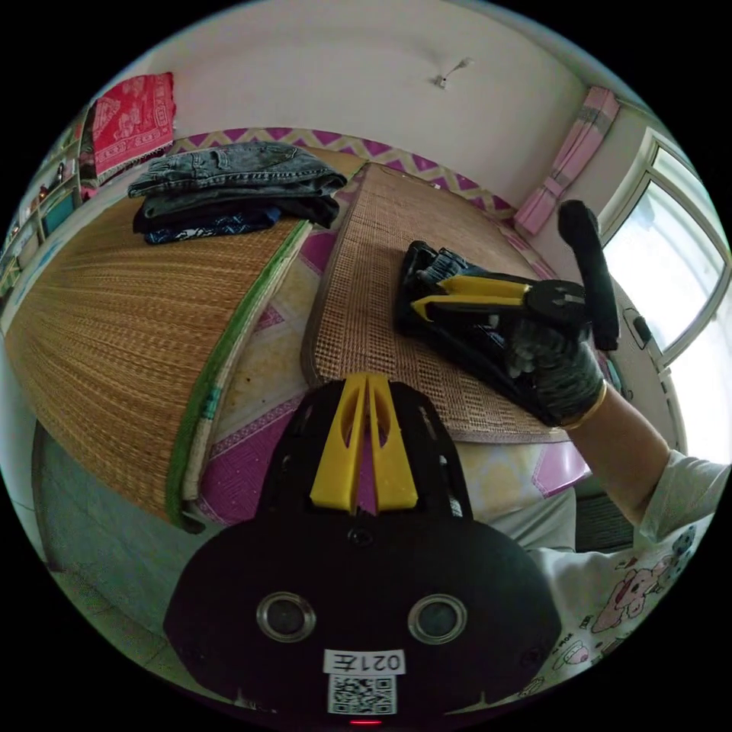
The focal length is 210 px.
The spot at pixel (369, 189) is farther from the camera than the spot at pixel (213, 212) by 409 millimeters.
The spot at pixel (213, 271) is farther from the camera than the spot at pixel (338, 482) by 169 millimeters.
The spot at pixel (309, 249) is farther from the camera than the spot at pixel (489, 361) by 71 millimeters.
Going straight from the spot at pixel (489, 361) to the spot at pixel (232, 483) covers 342 millimeters.
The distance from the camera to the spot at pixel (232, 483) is 155 millimeters.
